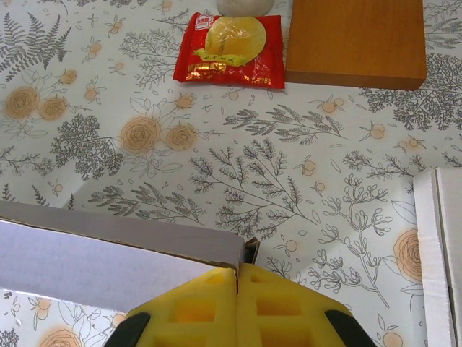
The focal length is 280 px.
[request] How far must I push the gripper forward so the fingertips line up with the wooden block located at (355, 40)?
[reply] About 21 cm.
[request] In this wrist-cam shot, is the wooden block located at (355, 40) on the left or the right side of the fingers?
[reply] Right.
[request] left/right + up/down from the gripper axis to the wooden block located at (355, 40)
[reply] Right 11 cm, up 7 cm.
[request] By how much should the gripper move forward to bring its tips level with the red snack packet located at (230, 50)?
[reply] About 23 cm.
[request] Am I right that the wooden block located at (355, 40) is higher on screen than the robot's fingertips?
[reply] Yes.
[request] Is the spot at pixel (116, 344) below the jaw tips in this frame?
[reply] Yes.
